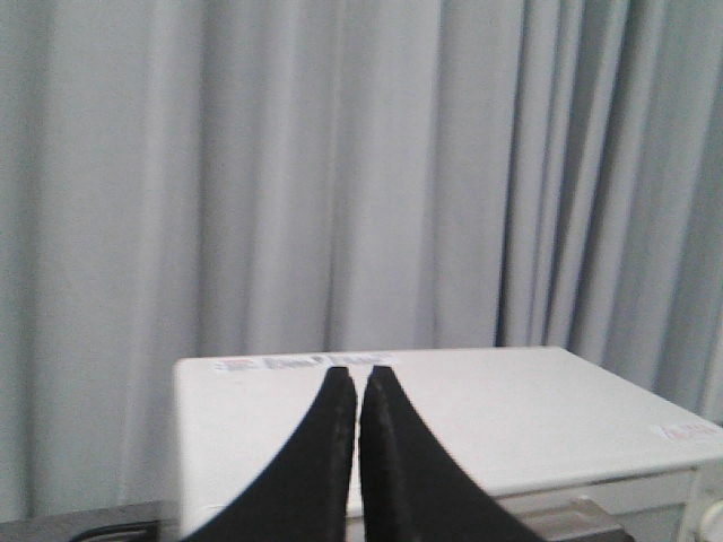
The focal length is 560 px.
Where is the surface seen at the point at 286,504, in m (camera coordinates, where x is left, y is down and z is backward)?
(0.009, 0.030, -0.066)

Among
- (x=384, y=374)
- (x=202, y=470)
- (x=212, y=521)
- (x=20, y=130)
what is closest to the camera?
(x=212, y=521)

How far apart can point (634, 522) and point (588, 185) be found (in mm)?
468

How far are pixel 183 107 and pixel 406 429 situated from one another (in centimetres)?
50.1

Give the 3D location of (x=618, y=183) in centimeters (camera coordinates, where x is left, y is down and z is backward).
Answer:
(-33.1, -8.4, -72.5)

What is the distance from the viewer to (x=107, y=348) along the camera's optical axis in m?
0.542

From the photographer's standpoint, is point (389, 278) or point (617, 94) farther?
point (617, 94)

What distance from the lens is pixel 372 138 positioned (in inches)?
24.35

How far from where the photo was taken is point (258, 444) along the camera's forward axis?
308mm

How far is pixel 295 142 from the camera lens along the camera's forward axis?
58.1 centimetres

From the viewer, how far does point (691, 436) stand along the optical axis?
368mm

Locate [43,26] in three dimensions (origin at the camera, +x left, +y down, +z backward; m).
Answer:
(0.283, -0.197, -0.499)

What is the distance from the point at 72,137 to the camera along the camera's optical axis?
1.681ft

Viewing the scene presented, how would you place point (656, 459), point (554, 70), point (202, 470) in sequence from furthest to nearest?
point (554, 70) → point (656, 459) → point (202, 470)

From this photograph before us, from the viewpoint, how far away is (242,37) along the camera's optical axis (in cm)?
57.2

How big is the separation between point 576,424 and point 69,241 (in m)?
0.458

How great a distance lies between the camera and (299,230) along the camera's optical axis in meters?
0.607

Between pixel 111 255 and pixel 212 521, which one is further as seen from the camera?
pixel 111 255

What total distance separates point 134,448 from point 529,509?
414mm

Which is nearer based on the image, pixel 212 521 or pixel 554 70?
pixel 212 521

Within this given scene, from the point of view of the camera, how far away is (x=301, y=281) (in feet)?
2.035

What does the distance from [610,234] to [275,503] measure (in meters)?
0.751

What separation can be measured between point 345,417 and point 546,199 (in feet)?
2.188
